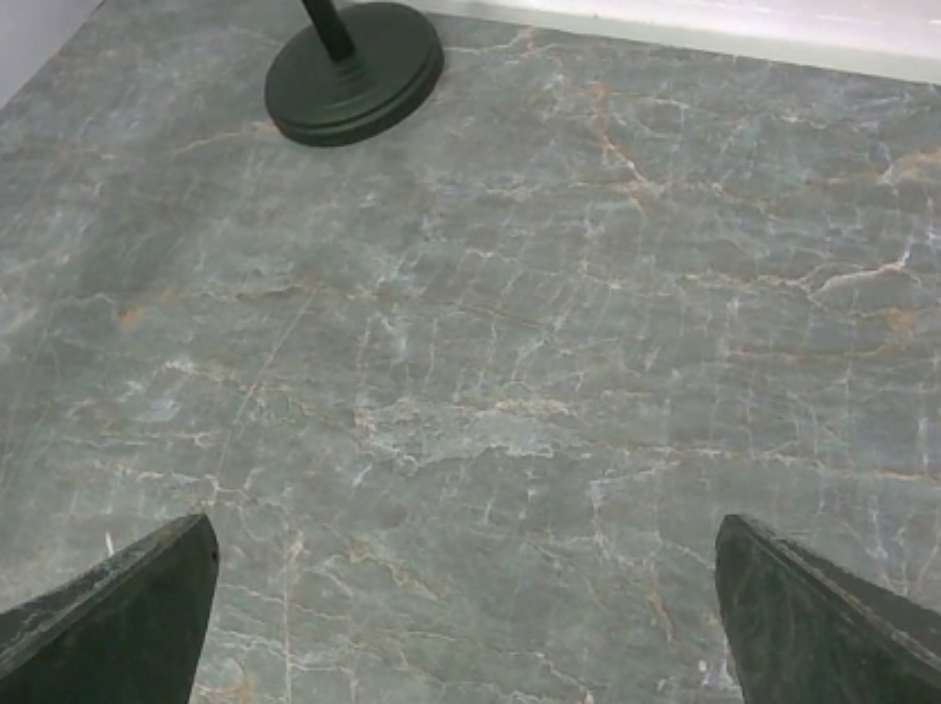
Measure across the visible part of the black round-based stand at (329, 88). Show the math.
True span ≈ 10.9 cm
Edge pixels: (272, 119), (435, 32)
Span in the image = sqrt((435 - 272)^2 + (119 - 32)^2) = 185 px
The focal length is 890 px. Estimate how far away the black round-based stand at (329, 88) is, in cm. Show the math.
Depth = focal length * true span / span in the image = 890 * 10.9 / 185 = 52.4 cm
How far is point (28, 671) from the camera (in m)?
0.089
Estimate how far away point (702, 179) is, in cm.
42.3
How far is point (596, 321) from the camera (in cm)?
39.8
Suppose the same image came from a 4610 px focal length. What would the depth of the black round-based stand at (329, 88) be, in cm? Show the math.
Depth = focal length * true span / span in the image = 4610 * 10.9 / 185 = 271.6 cm
